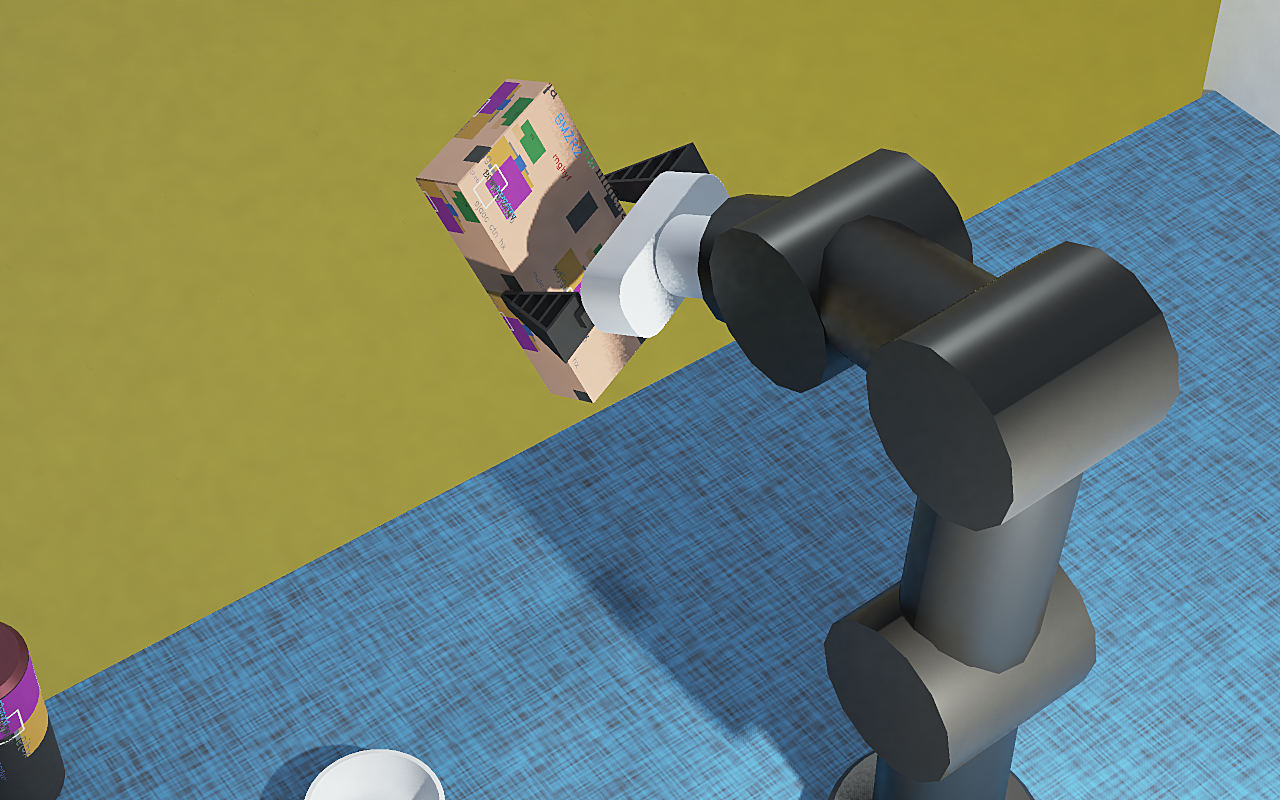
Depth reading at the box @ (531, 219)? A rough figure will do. 1.4 meters
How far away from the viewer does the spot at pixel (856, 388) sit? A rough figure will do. 1.6 meters
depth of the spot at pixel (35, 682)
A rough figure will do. 1.3 meters
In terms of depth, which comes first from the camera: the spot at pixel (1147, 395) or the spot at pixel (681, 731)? the spot at pixel (1147, 395)
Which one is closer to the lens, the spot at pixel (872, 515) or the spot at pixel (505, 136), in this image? the spot at pixel (505, 136)
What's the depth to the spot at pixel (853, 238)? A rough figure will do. 1.2 meters
